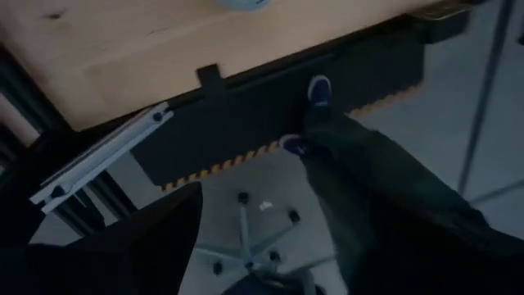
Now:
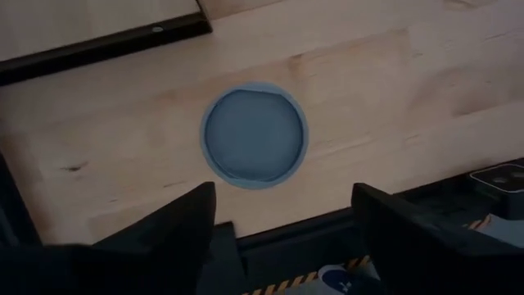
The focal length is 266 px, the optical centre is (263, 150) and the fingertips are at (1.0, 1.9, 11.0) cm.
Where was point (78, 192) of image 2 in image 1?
[65, 42]
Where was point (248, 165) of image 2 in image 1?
out of view
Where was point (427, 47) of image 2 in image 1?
out of view
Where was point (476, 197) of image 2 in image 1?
[410, 29]
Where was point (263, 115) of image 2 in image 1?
out of view
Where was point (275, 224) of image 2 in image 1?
[254, 63]
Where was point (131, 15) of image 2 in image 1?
out of view
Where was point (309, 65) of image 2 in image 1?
out of view
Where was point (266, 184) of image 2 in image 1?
[253, 8]
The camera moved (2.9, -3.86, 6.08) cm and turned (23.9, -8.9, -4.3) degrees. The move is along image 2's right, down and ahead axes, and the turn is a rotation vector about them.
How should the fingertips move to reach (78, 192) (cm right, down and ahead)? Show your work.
Same point in image 1: (65, 42)
Lens distortion: small
Corrected for the turn = (65, 42) rotated by (-23.9, 8.9, 4.3) degrees = (138, 152)
Shift in x = 138 - 78 = 60 px
Pixels from centre = 138 - 263 = -125 px
Depth = (focal length * move right - pixels from centre * move ahead) / shift = (266 * 2.9 - (-125) * 6.08) / 60 = (771.4 - (-760)) / 60 = 1531.4 / 60 = 25.5 cm
Right of the camera: about -18.0 cm
Down from the camera: about 4.1 cm
Offset = (right, down, depth) - fingertips = (-18.0, 4.1, 25.5) - (1.0, 1.9, 11.0) = (-19.0, 2.2, 14.5) cm
Between the fingers? no
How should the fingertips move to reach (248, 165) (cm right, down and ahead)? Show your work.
Same point in image 1: out of view, so can't triangulate
Depth by eye: about 16.9 cm
Right of the camera = (x - centre x) * depth / focal length = (248 - 263) * 16.9 / 266 = -1.0 cm
Down from the camera = (y - centre y) * depth / focal length = (165 - 150) * 16.9 / 266 = 1.0 cm
Offset = (right, down, depth) - fingertips = (-1.0, 1.0, 16.9) - (1.0, 1.9, 11.0) = (-2.0, -0.9, 5.9) cm
Between the fingers? no
